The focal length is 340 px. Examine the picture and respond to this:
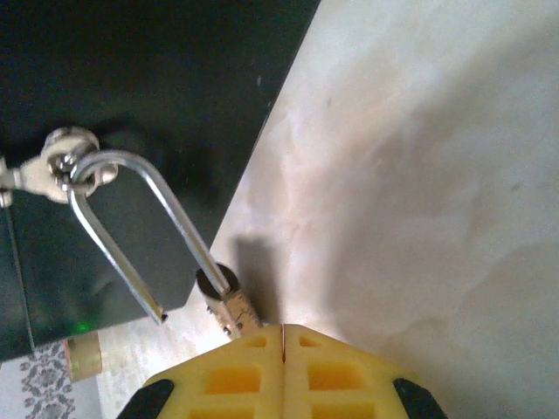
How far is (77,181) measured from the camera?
0.09 m

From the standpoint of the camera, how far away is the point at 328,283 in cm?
9.9

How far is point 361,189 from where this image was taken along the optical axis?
0.09 metres

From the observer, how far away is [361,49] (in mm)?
81

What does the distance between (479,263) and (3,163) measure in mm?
106

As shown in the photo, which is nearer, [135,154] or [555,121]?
[555,121]

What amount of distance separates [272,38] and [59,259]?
99 millimetres

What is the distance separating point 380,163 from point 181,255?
0.339 ft

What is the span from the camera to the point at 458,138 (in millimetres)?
65

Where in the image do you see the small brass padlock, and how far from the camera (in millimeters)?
(229,305), 108 millimeters

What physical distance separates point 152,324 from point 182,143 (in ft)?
0.64

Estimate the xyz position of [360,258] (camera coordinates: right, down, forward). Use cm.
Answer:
(2.1, 1.2, 8.8)

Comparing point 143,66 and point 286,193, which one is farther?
point 286,193

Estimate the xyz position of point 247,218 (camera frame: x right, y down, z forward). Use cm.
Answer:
(-1.2, 0.2, 13.0)

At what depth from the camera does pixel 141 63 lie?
8.0 cm

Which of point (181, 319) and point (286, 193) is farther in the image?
point (181, 319)

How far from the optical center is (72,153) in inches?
3.36

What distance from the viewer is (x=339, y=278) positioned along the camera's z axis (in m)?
0.10
